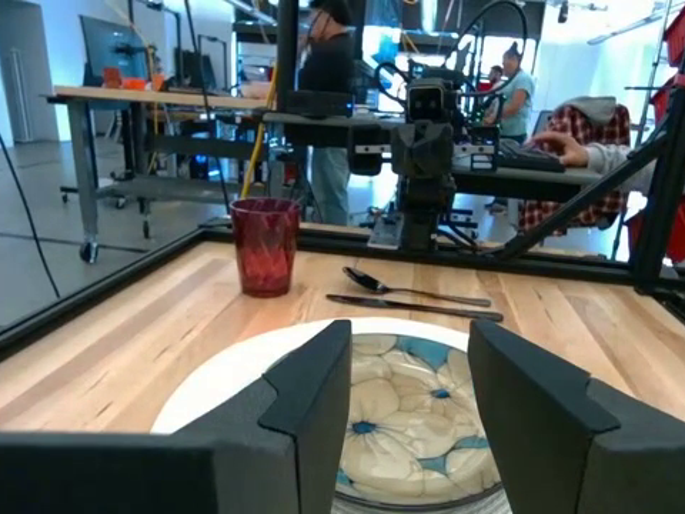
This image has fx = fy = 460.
what's the gap in depth from the surface at (123, 304) to the surface at (6, 202)
Answer in a sentence.
Answer:
From the viewpoint, the surface at (6, 202) is farther than the surface at (123, 304) by approximately 3.39 m.
How much distance separates the camera from the surface at (60, 271)? Answer in a sentence.
Answer:
In this image, the depth of the surface at (60, 271) is roughly 2.77 m.
Roughly how far is the surface at (403, 306) from the surface at (33, 26) in the actual scene? Answer in a sentence.
Answer:
Taking depth into account, the surface at (403, 306) and the surface at (33, 26) are 6.57 m apart.
How far off is the surface at (551, 277) from whoever took this picture? Answer in a sentence.
Answer:
Along the camera's viewing axis, the surface at (551, 277) is 0.71 m out.
Give the 3D distance separating the surface at (60, 271) and the surface at (551, 277). Reply in plain English.
Answer:
Straight-line distance, the surface at (60, 271) to the surface at (551, 277): 2.84 m.
